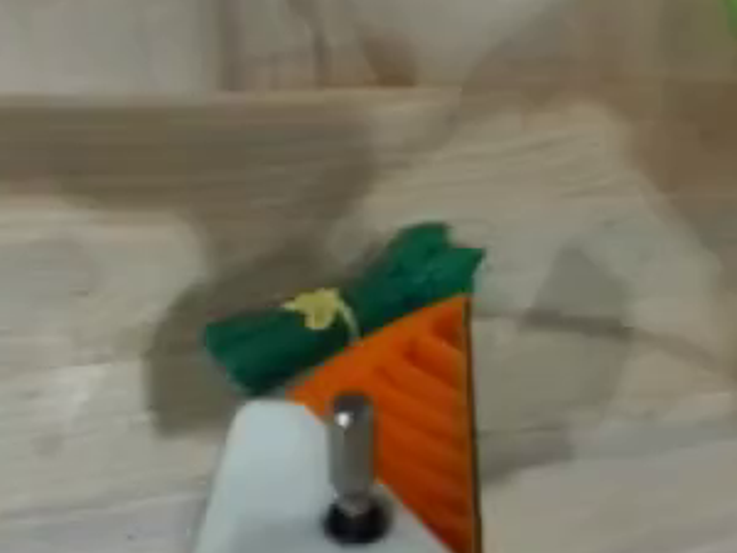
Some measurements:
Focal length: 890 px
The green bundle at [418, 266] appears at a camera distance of 0.32 meters.
